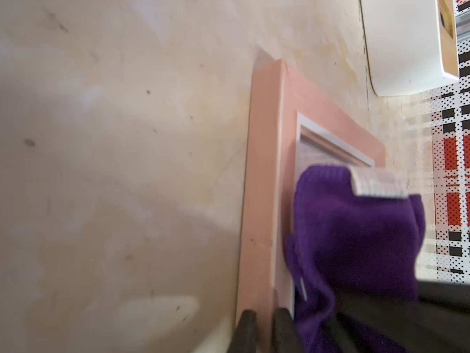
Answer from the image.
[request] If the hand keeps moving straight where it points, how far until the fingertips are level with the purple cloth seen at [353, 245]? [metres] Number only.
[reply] 0.019
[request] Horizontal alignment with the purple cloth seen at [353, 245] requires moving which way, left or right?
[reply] right
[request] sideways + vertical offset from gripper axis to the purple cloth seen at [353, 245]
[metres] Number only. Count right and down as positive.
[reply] (0.041, -0.021)
